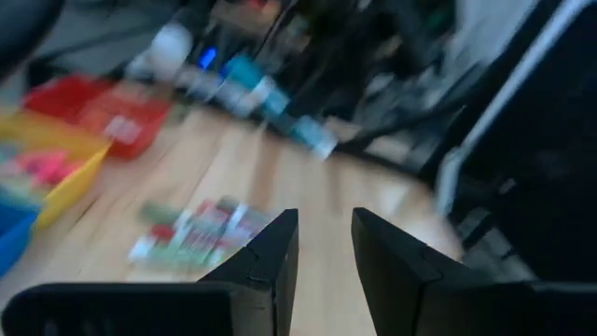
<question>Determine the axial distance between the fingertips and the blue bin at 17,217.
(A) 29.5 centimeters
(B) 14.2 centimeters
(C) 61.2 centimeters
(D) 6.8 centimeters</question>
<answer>B</answer>
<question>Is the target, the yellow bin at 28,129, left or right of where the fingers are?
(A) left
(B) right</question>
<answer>A</answer>
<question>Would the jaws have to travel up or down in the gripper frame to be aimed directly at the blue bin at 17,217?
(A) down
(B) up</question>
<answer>A</answer>
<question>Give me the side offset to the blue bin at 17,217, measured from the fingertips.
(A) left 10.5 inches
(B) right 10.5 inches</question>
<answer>A</answer>
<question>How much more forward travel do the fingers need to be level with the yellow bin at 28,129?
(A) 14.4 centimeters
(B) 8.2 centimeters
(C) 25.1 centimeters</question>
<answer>C</answer>
